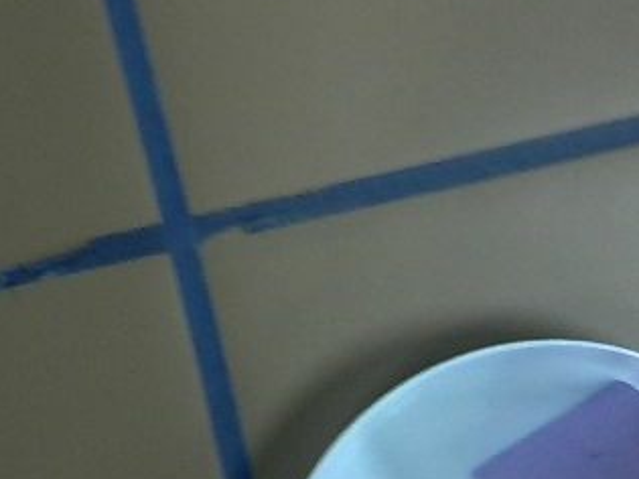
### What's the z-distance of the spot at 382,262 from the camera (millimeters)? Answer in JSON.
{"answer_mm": 331}

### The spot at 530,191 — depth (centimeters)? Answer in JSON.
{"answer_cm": 33.7}

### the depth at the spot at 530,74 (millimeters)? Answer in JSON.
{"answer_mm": 333}

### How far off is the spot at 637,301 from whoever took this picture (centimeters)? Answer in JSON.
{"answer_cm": 34.8}

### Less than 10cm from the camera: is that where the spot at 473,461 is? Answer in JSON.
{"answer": false}

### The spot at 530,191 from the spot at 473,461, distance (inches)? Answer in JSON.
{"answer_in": 3.8}

